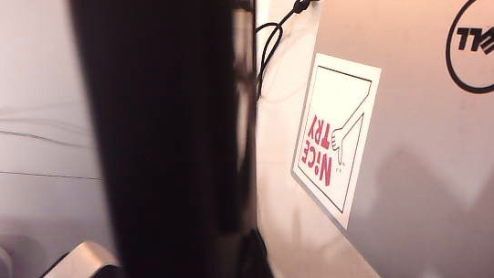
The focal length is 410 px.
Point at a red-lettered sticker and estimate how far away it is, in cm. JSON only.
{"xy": [335, 138], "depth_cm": 25.6}
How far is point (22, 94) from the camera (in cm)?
107.1
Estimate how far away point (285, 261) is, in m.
0.354
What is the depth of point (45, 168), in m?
1.115
